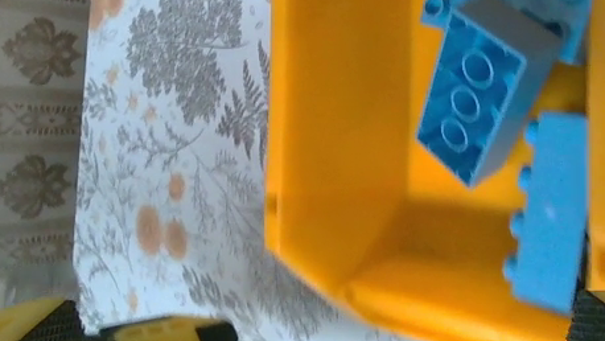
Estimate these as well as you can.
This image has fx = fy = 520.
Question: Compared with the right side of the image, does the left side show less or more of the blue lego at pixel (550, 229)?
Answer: less

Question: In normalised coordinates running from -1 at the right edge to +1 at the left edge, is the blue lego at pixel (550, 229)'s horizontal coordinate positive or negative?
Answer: negative

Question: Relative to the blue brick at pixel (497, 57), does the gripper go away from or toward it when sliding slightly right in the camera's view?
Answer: toward

